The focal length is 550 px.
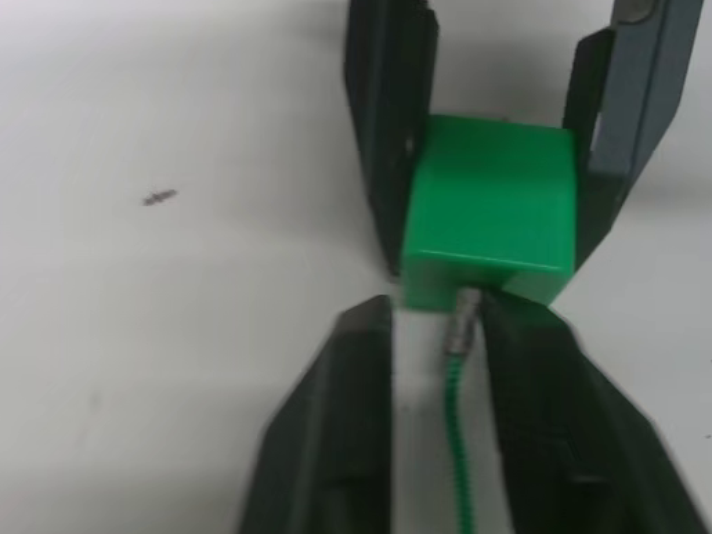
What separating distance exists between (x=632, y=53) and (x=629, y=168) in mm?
19

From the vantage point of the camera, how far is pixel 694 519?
0.194ft

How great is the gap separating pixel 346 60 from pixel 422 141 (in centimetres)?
2.0

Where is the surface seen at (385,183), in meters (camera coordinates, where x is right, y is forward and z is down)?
(0.005, 0.100, -0.015)

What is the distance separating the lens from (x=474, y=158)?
96 mm

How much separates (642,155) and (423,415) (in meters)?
0.060

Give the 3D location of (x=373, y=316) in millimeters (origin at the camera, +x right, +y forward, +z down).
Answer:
(3, 85, 8)

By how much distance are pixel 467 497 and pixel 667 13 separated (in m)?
0.084

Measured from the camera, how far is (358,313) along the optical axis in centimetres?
8.6

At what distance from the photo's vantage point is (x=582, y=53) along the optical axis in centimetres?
9.5

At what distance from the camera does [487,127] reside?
0.099 metres

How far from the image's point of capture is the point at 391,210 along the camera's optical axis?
102 mm

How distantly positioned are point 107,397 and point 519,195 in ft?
0.296

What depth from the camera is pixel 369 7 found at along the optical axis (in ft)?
0.294

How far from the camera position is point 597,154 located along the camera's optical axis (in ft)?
0.293

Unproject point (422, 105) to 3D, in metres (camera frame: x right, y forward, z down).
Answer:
(0.012, 0.095, -0.028)

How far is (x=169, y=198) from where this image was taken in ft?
0.445
